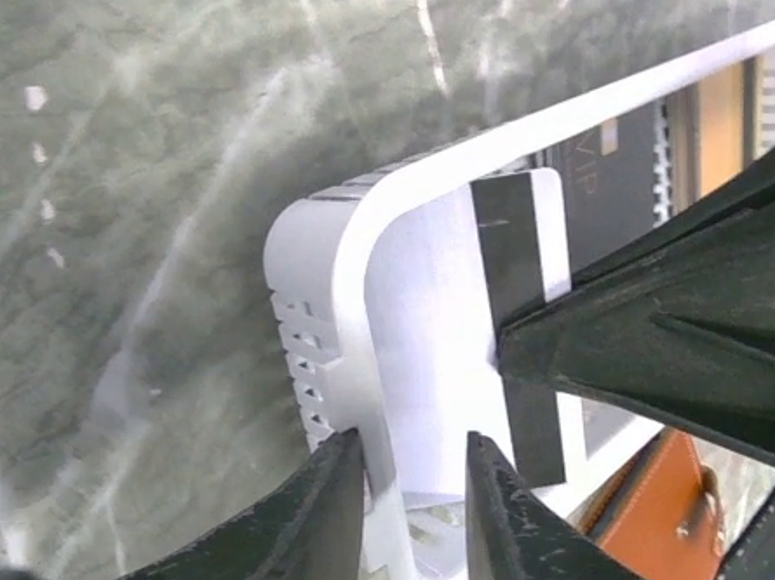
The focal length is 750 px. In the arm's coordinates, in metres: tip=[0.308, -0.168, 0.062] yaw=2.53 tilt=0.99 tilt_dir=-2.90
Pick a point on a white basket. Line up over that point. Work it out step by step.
White basket: at (417, 337)
Where the gripper would land: (271, 397)
Gap right in the image ≈ 0.022 m
Gap up in the image ≈ 0.017 m
Image right, in the arm's axes = (cos(yaw), sin(yaw)) = (cos(2.53), sin(2.53)) = (-0.819, 0.574)
Image up, in the arm's axes = (-sin(yaw), cos(yaw)) = (-0.574, -0.819)
Move = gap right × image right + gap up × image up = 0.022 × (-0.819, 0.574) + 0.017 × (-0.574, -0.819) = (-0.028, -0.001) m
Target = tip + move = (0.308, -0.168) + (-0.028, -0.001) = (0.280, -0.169) m
Distance to move = √((-0.028)² + (-0.001)²) = 0.028 m
Lined up before the move (within 0.02 m)? 0.028 ≥ 0.02, so no
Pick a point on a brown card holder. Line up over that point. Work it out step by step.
Brown card holder: at (653, 521)
Where the gripper would land: (271, 397)
Gap right in the image ≈ 0.176 m
Gap up in the image ≈ -0.083 m
Image right, in the arm's axes = (cos(yaw), sin(yaw)) = (cos(2.53), sin(2.53)) = (-0.819, 0.574)
Image up, in the arm's axes = (-sin(yaw), cos(yaw)) = (-0.574, -0.819)
Move = gap right × image right + gap up × image up = 0.176 × (-0.819, 0.574) + (-0.083) × (-0.574, -0.819) = (-0.097, 0.169) m
Target = tip + move = (0.308, -0.168) + (-0.097, 0.169) = (0.211, 0.001) m
Distance to move = √((-0.097)² + 0.169²) = 0.195 m
Lined up before the move (within 0.02 m)? 0.195 ≥ 0.02, so no
